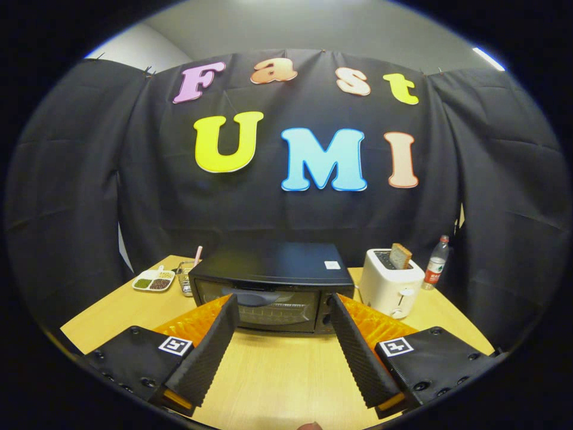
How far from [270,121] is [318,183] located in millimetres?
372

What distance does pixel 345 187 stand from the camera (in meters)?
0.751

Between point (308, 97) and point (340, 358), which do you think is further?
point (308, 97)

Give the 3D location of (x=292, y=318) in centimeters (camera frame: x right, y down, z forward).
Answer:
(1.0, 23.5, 32.8)

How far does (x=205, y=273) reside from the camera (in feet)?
1.109

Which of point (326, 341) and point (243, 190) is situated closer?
point (326, 341)

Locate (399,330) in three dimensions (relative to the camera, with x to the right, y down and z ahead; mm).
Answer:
(64, 76, 76)

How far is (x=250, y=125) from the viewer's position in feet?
2.421

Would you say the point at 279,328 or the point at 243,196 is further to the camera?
the point at 243,196

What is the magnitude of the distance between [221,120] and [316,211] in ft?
2.081

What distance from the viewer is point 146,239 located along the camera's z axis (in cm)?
82.2

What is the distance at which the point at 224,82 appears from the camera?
0.703 m

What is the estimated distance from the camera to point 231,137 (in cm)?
75.2

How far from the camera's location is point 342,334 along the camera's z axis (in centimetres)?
10.1

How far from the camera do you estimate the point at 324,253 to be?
0.462m

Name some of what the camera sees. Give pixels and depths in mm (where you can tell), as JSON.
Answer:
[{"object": "small divided dish", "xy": [154, 280], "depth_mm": 522}, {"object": "bottle", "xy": [436, 263], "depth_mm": 456}, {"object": "white toaster", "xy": [391, 289], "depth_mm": 339}, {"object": "toaster oven", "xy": [272, 287], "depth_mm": 319}, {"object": "desk", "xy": [274, 371]}, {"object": "glass jar", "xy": [184, 278]}]

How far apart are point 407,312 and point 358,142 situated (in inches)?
28.68

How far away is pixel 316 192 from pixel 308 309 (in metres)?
0.547
